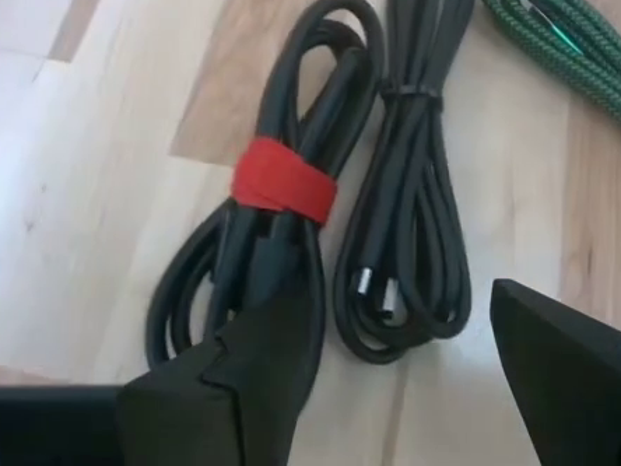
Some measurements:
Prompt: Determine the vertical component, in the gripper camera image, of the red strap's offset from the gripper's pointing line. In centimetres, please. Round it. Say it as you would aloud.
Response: up by two centimetres

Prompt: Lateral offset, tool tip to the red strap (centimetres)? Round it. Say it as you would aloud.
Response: left by three centimetres

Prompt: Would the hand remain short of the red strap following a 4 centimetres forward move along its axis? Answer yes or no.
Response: no

